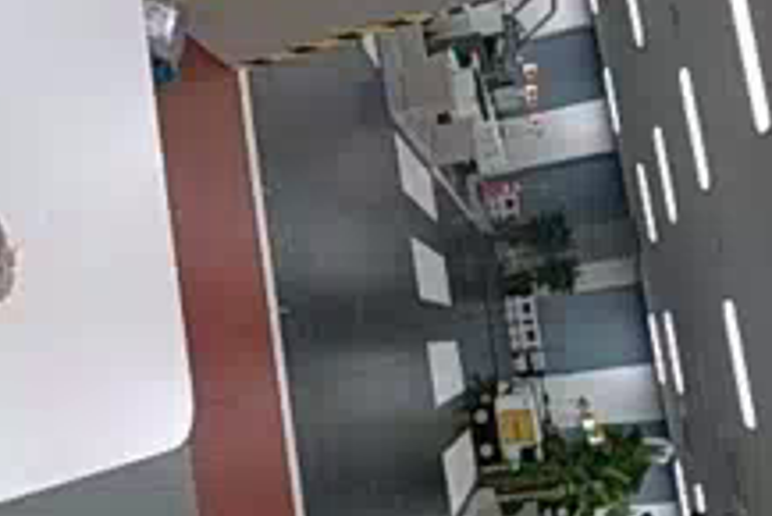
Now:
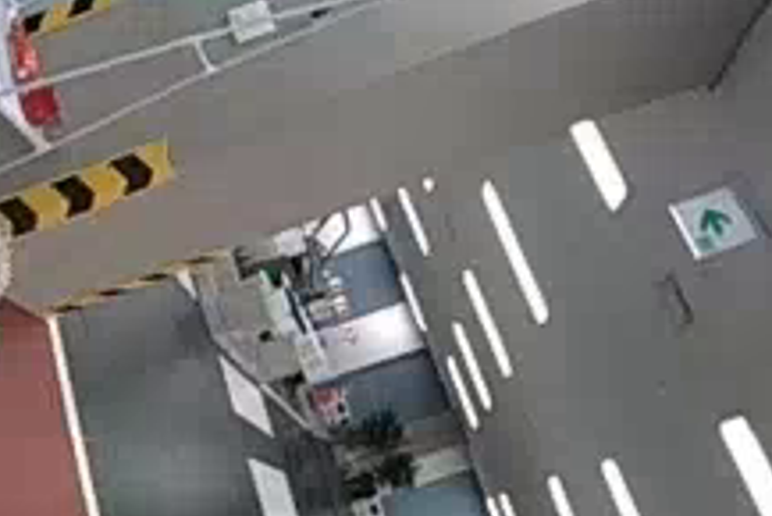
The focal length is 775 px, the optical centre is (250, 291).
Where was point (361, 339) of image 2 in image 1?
[546, 134]
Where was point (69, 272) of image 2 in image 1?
[266, 24]
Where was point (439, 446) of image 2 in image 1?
[607, 255]
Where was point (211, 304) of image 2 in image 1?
[393, 77]
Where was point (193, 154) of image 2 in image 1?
out of view
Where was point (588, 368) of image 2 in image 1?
out of view
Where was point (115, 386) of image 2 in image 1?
[294, 147]
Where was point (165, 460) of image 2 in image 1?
[333, 225]
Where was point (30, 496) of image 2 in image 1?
[214, 234]
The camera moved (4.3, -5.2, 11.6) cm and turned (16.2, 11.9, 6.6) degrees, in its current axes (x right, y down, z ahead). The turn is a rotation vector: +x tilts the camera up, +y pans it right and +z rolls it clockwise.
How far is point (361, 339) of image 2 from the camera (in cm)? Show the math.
In image 1: (546, 134)
Lens distortion: small
Without the rotation = (546, 134) rotated by (-16.2, -11.9, -6.6) degrees = (362, 336)
Parallax in y = 336 - 339 = -3 px, too small to triangulate
Depth ≈ 1515.0 cm
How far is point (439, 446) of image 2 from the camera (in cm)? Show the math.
In image 1: (607, 255)
Lens distortion: small
Without the rotation = (607, 255) rotated by (-16.2, -11.9, -6.6) degrees = (437, 442)
Parallax in y = 442 - 446 = -4 px, too small to triangulate
Depth ≈ 1442.3 cm
